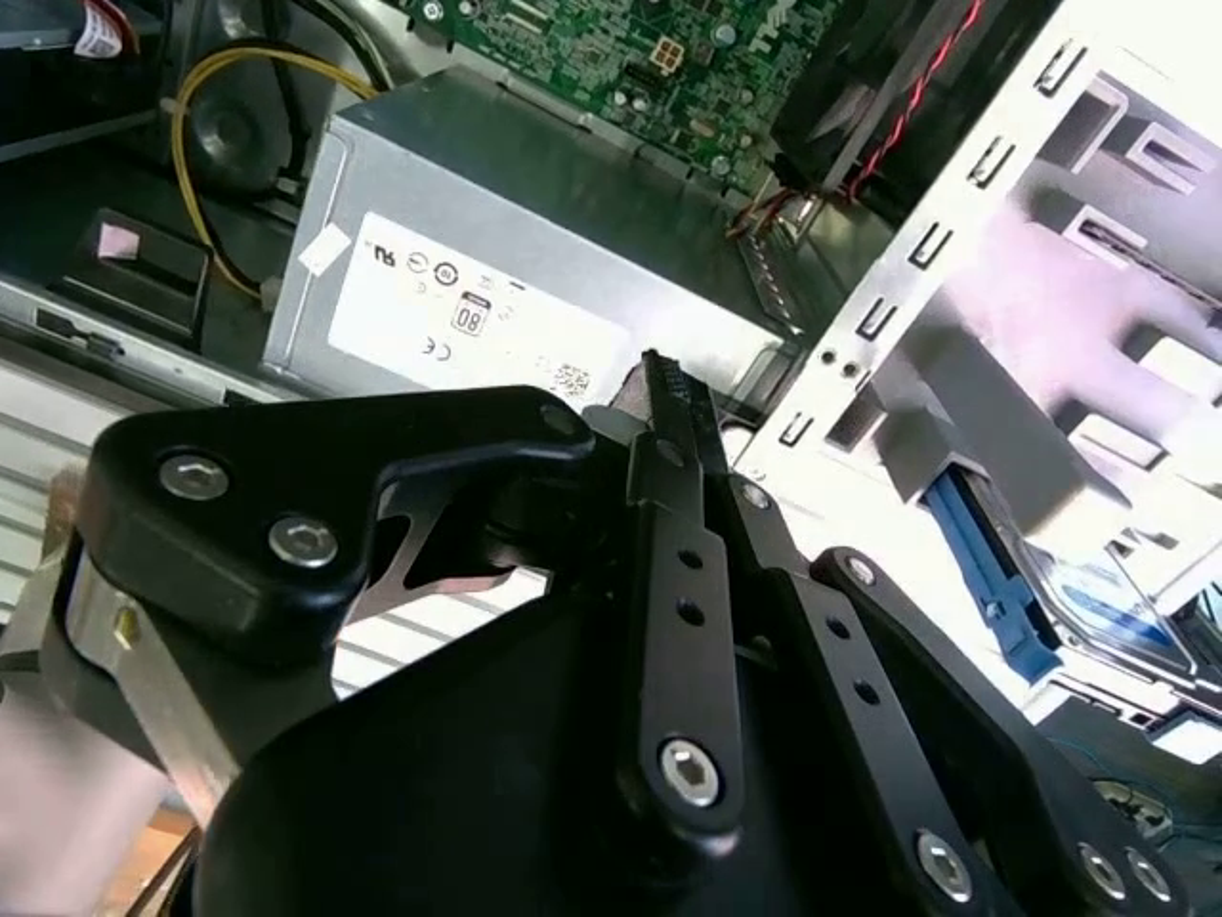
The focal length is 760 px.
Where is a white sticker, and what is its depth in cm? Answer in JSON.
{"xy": [333, 239], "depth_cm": 20.4}
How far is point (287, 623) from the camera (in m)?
0.072
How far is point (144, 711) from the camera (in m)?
0.078
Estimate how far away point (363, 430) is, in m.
0.096
